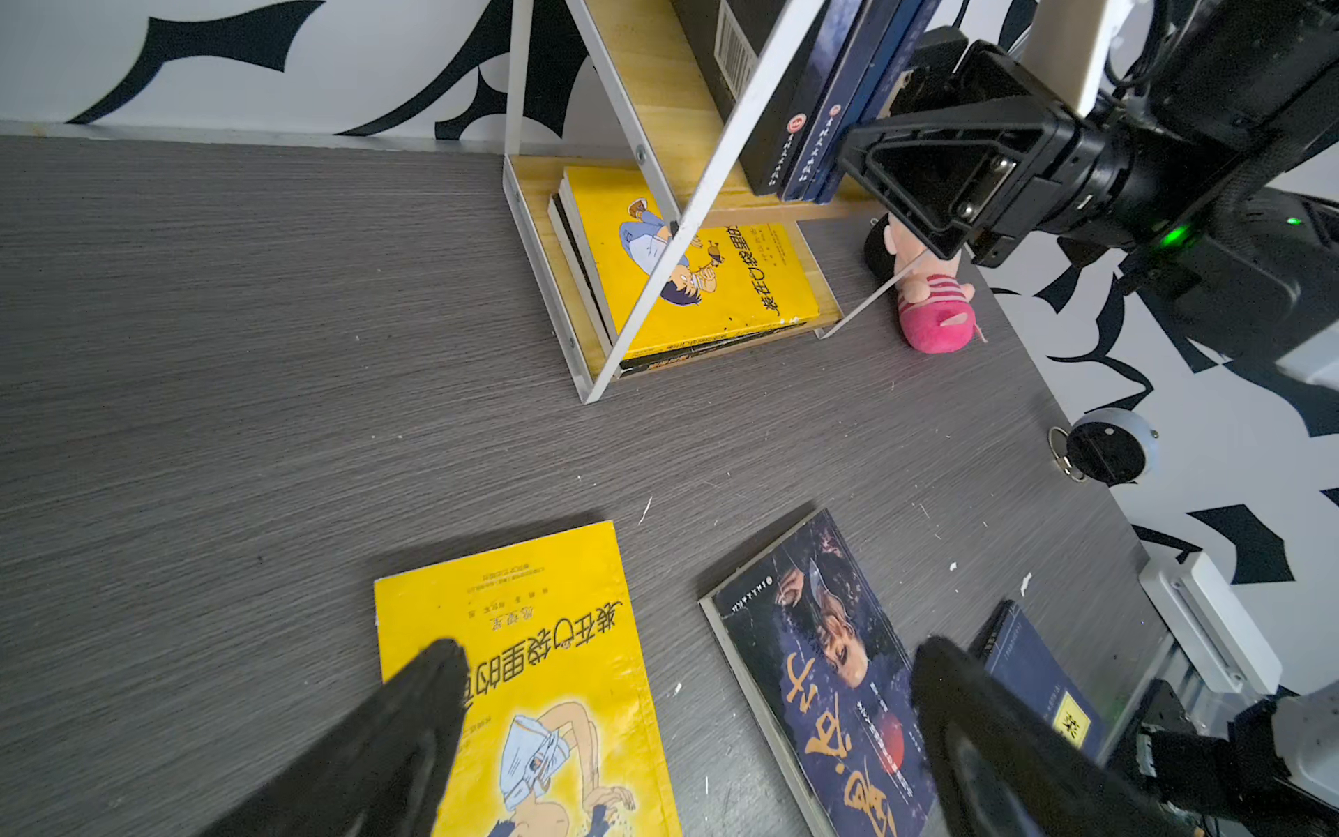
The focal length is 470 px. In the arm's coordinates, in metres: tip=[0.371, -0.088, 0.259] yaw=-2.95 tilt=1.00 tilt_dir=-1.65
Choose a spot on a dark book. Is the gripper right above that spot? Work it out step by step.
Dark book: pixel (727, 30)
Where the gripper would land: (533, 667)
Offset right in the image ≈ 0.022 m
Offset up in the image ≈ 0.233 m
Image right, in the arm's axes = (cos(yaw), sin(yaw)) = (cos(-2.95), sin(-2.95)) = (-0.982, -0.190)
Image up, in the arm's axes = (-sin(yaw), cos(yaw)) = (0.190, -0.982)
Move = offset right × image right + offset up × image up = 0.022 × (-0.982, -0.190) + 0.233 × (0.190, -0.982) = (0.023, -0.233) m
Goal = tip + move = (0.371, -0.088) + (0.023, -0.233) = (0.394, -0.321) m
Distance to move = √(0.023² + (-0.233)²) = 0.234 m
Lined up (within 0.02 m)? 0.234 ≥ 0.02, so no
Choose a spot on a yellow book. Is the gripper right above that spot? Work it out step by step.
Yellow book: pixel (736, 289)
Where the gripper would land: (533, 667)
Offset right in the image ≈ 0.127 m
Offset up in the image ≈ 0.270 m
Image right, in the arm's axes = (cos(yaw), sin(yaw)) = (cos(-2.95), sin(-2.95)) = (-0.982, -0.190)
Image up, in the arm's axes = (-sin(yaw), cos(yaw)) = (0.190, -0.982)
Move = offset right × image right + offset up × image up = 0.127 × (-0.982, -0.190) + 0.270 × (0.190, -0.982) = (-0.073, -0.289) m
Goal = tip + move = (0.371, -0.088) + (-0.073, -0.289) = (0.298, -0.377) m
Distance to move = √((-0.073)² + (-0.289)²) = 0.298 m
Lined up (within 0.02 m)? 0.298 ≥ 0.02, so no
